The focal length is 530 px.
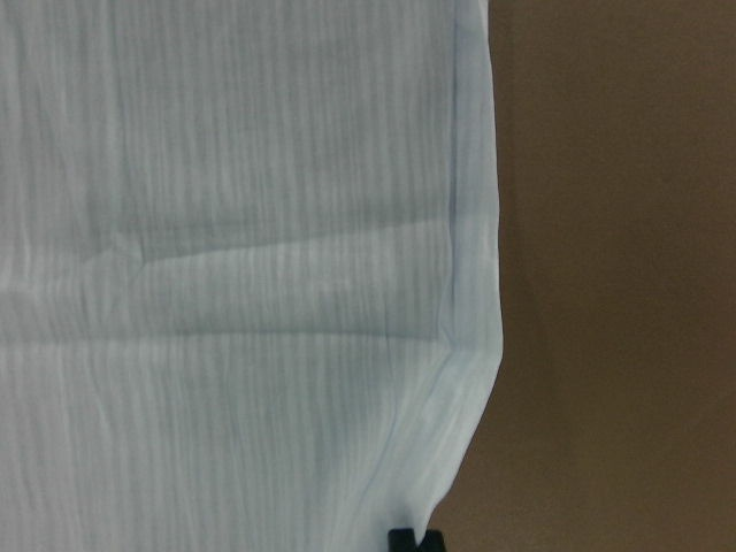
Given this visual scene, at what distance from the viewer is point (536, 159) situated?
0.19 metres

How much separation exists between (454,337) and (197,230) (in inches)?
3.92

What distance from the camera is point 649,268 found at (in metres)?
0.19

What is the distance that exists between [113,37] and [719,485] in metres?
0.28

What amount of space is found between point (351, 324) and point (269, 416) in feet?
0.15

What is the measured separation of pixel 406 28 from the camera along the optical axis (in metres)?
0.18

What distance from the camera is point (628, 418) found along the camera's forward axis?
19.7cm

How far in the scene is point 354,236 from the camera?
0.19m

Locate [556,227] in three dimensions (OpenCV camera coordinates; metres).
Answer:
(0.067, -0.017, 0.192)

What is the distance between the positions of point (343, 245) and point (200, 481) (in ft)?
0.33

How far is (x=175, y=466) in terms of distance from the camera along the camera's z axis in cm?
19.5

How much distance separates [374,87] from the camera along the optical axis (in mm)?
187

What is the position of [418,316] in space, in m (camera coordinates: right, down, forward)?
(0.017, 0.015, 0.191)

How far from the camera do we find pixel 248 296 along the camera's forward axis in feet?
0.62

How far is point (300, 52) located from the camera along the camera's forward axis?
0.609 feet

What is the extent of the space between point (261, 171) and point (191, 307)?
0.179 ft

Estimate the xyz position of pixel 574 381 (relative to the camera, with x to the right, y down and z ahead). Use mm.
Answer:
(75, 39, 196)

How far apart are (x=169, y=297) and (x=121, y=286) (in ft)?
0.06
